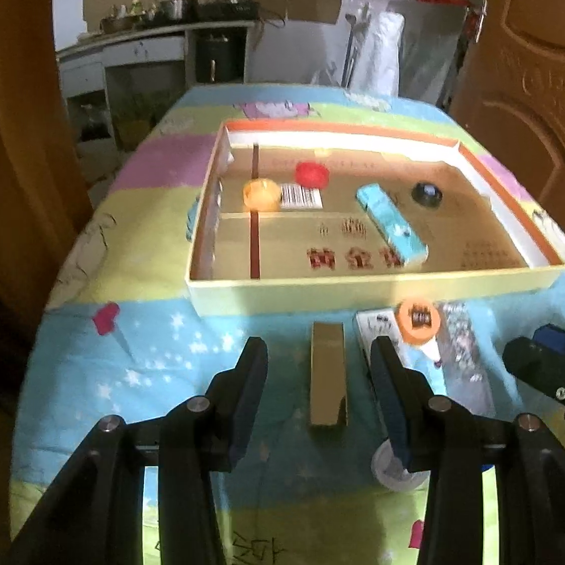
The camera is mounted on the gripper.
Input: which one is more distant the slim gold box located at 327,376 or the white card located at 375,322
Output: white card
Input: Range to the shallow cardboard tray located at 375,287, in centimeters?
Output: 17.8
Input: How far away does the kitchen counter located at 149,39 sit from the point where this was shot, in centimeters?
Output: 106.3
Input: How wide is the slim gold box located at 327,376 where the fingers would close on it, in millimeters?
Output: 18
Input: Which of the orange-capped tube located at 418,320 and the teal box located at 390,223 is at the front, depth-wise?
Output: orange-capped tube
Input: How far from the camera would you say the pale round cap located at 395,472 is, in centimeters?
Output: 12.5
